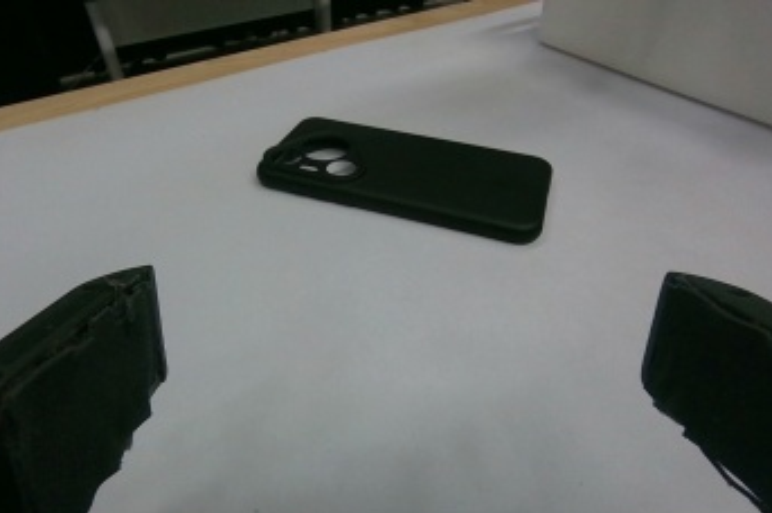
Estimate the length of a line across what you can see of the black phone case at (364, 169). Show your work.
Actual span: about 16.2 cm
Endpoints: (265, 151), (546, 203)
Apparent span = sqrt((546 - 265)^2 + (203 - 151)^2) = 286 px
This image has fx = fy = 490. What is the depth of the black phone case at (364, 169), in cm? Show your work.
Depth = focal length * actual span / apparent span = 490 * 16.2 / 286 = 27.8 cm
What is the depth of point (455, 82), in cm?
39.4
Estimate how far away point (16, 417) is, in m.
0.06
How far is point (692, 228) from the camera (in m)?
0.26
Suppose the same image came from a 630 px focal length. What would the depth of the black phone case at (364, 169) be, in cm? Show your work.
Depth = focal length * actual span / apparent span = 630 * 16.2 / 286 = 35.7 cm
